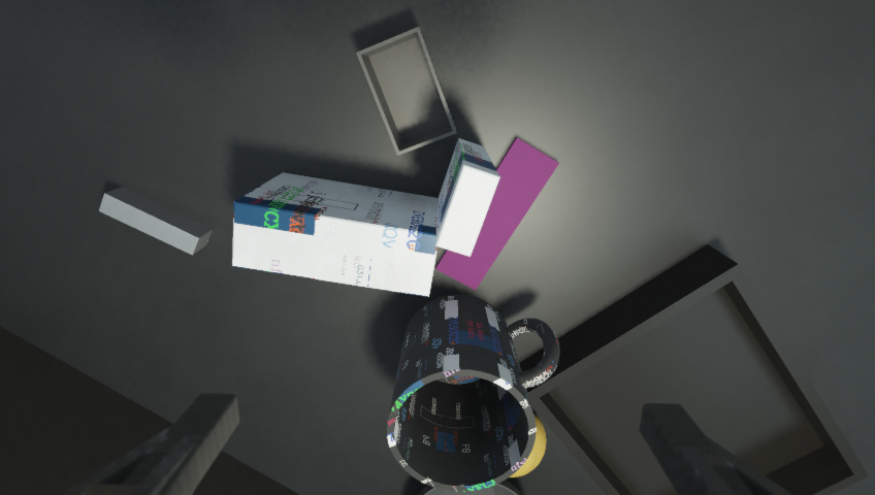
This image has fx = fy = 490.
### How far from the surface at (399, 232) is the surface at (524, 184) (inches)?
5 inches

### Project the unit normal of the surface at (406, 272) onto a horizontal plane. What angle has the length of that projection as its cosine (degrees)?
90 degrees

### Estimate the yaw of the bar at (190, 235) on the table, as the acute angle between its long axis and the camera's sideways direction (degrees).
28 degrees

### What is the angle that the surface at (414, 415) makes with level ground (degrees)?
89 degrees

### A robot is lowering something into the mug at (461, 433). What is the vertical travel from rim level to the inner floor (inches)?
4 inches

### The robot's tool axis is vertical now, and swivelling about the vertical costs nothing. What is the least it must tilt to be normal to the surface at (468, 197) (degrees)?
0 degrees

